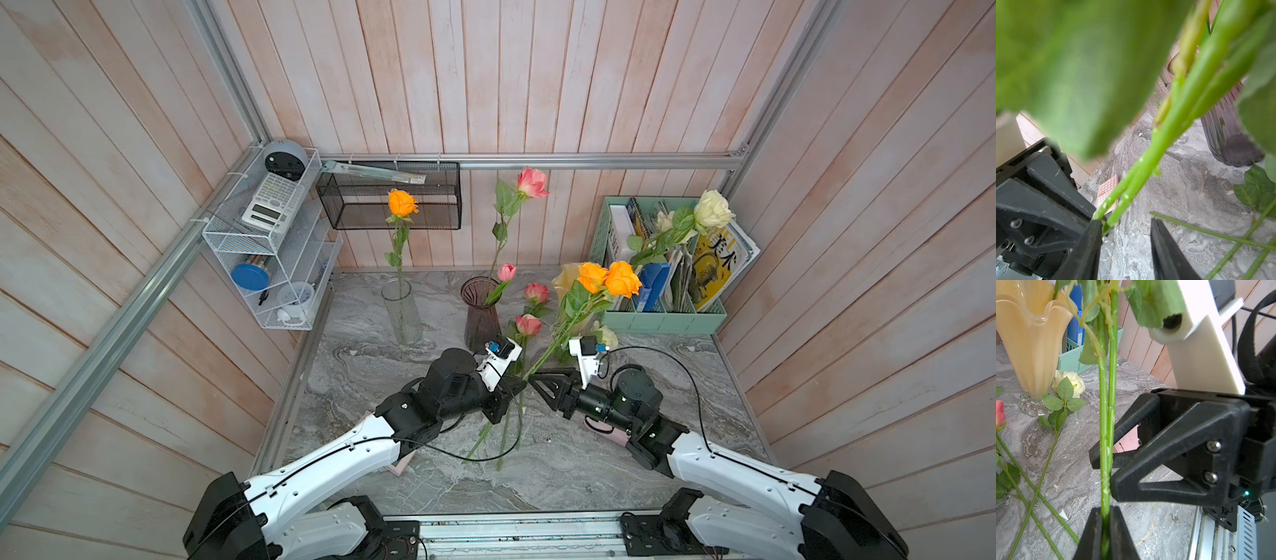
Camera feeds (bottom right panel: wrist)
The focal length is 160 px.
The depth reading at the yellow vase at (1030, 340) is 20.9 cm.
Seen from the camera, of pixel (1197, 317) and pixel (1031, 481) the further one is pixel (1031, 481).
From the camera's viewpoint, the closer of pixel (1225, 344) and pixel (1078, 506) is pixel (1225, 344).
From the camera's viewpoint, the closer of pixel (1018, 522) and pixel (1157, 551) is pixel (1018, 522).
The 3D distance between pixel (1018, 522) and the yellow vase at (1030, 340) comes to 26.8 cm.
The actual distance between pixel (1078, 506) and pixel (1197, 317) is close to 29.8 cm.
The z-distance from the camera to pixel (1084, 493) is 28.6 cm.
